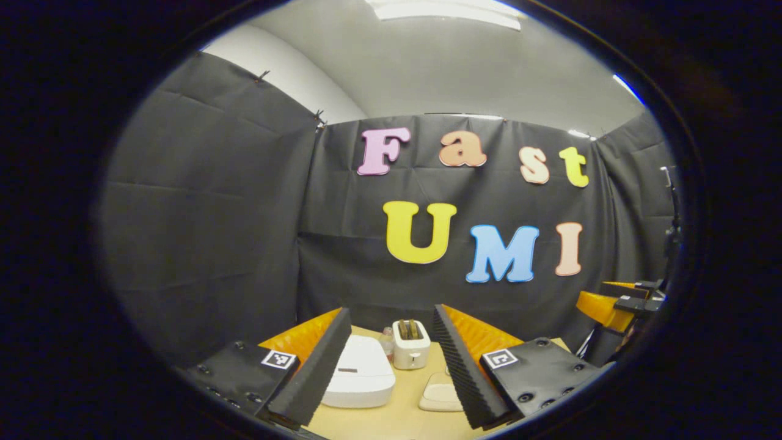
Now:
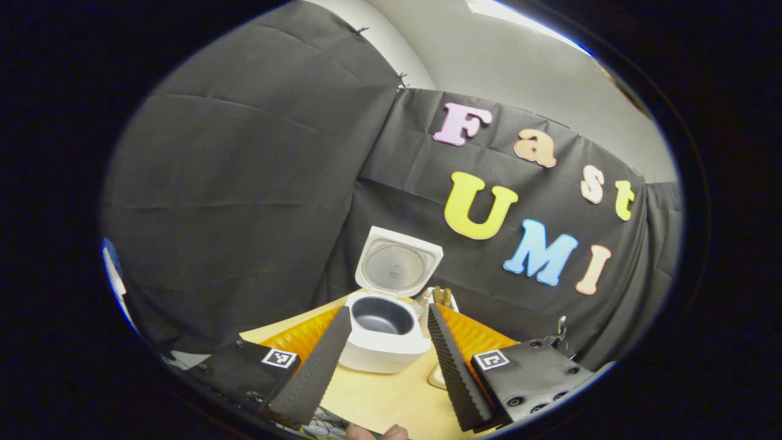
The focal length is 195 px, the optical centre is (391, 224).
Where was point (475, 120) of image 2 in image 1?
[394, 141]
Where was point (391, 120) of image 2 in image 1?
[315, 165]
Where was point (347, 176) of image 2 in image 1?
[286, 235]
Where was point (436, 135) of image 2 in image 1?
[360, 170]
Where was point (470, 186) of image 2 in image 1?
[404, 212]
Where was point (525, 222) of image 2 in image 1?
[473, 230]
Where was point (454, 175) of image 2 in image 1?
[386, 206]
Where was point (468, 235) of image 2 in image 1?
[419, 261]
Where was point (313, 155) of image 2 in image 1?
[245, 221]
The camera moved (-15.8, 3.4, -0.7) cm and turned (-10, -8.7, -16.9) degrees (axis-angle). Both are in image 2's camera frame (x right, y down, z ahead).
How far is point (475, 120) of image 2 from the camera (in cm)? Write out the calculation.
In image 1: (394, 141)
Lens distortion: too large to triangulate
Estimated depth ≈ 90.1 cm
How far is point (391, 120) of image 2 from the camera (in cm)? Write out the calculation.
In image 1: (315, 165)
Lens distortion: too large to triangulate
Estimated depth ≈ 112.0 cm
